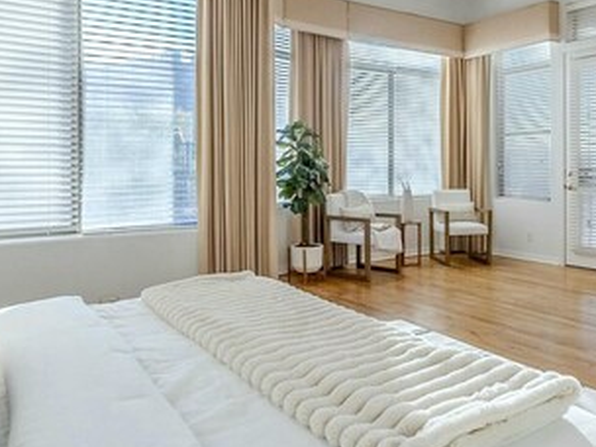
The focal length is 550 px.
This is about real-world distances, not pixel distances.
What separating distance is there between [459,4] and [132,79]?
189 inches

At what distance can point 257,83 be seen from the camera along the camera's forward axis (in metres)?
3.87

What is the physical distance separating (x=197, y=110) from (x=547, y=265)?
4.30 m

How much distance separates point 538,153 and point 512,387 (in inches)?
217

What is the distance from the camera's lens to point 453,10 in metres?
6.70

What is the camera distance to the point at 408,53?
648 centimetres

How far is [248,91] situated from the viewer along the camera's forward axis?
151 inches

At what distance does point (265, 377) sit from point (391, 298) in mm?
3437

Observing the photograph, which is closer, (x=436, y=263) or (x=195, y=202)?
(x=195, y=202)

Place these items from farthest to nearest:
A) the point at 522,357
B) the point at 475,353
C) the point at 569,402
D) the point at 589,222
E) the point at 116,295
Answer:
the point at 589,222, the point at 116,295, the point at 522,357, the point at 475,353, the point at 569,402

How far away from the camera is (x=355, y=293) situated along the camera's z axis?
5.00 meters

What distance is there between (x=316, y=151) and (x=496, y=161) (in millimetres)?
2689

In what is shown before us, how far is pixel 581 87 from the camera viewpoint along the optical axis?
17.8ft

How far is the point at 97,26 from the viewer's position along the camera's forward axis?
3.61 m

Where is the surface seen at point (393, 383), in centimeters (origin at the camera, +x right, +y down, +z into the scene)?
(23, 36, 128)

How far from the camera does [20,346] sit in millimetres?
1716

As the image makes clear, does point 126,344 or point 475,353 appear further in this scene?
point 126,344

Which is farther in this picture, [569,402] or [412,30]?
[412,30]

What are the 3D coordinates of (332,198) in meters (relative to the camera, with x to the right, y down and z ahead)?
(0.39, -0.27, 5.78)

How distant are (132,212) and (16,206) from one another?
634 millimetres

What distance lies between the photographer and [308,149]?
530 cm

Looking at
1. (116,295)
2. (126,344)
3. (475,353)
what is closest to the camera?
(475,353)

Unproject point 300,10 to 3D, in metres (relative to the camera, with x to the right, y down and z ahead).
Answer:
(0.04, -2.18, 5.42)
